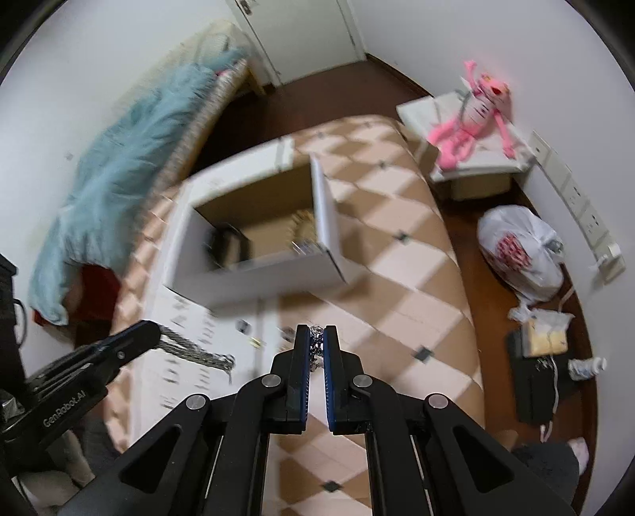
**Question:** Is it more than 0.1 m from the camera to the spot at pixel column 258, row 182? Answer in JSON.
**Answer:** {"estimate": true}

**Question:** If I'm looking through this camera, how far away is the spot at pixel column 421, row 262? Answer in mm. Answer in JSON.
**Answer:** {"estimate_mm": 222}

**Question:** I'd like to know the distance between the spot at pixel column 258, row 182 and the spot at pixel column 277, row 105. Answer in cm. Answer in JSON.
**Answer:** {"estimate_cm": 178.9}

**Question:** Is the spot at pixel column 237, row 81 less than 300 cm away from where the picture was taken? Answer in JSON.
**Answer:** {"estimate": true}

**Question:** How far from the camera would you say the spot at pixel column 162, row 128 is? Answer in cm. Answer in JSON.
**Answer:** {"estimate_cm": 60.4}

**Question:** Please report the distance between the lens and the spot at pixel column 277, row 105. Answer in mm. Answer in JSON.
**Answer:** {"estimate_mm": 1585}

